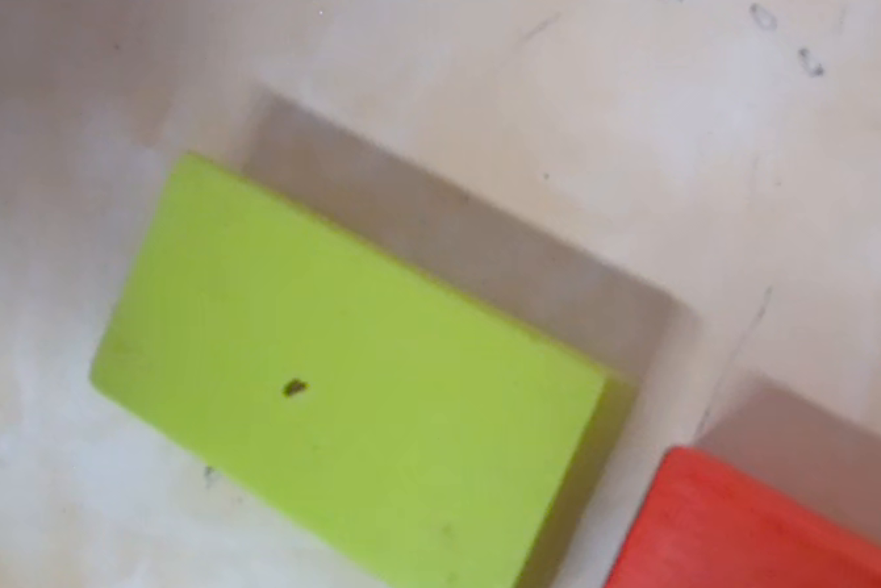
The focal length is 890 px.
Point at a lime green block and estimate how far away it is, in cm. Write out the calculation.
Pixel: (364, 393)
Endpoints: (289, 516), (417, 271)
Size in pixels = sqrt((417 - 289)^2 + (516 - 271)^2) = 276 px
Actual size ≈ 3.0 cm
Depth = focal length * actual size / size in pixels = 890 * 3.0 / 276 = 9.7 cm
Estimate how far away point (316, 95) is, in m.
0.120
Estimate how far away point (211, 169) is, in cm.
10.7
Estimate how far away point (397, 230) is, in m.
0.115
